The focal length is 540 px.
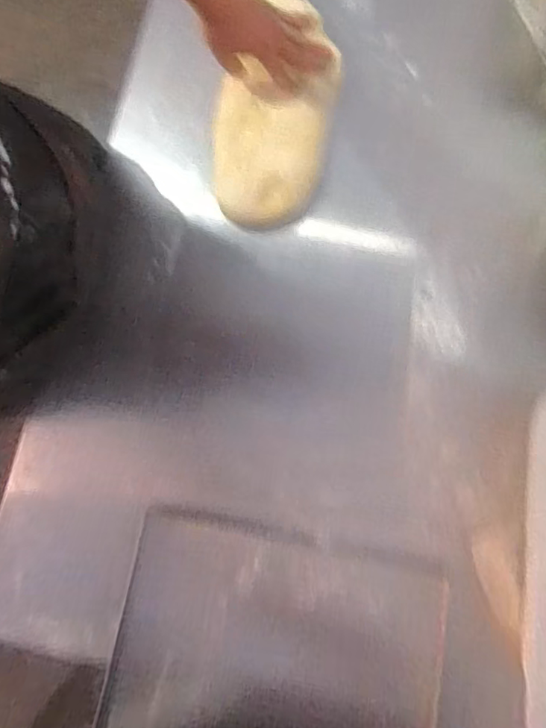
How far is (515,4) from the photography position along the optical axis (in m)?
0.622

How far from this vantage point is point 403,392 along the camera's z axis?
2.391ft

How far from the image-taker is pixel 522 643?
0.664 metres

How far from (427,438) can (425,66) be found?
19.89 inches

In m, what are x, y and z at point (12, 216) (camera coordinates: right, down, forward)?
(-0.184, -0.109, 0.380)

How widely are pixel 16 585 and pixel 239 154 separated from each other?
57.2 cm

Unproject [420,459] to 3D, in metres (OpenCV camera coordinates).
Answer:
(0.179, 0.097, 0.703)

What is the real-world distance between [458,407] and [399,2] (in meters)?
0.576

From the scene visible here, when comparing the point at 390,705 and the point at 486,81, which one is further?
the point at 390,705

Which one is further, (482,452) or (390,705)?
(390,705)

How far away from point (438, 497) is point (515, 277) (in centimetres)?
27.9

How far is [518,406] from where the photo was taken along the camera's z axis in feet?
2.203

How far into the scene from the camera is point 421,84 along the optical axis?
0.683m

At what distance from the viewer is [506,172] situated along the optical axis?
0.660m

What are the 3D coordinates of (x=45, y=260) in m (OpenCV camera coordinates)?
(-0.196, -0.097, 0.475)

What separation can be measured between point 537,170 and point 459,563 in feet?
1.564

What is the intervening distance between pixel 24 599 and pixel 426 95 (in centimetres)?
80.4

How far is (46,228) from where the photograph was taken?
1.536ft

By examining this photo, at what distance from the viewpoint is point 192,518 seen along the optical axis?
28.19 inches

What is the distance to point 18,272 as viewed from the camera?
45.9cm
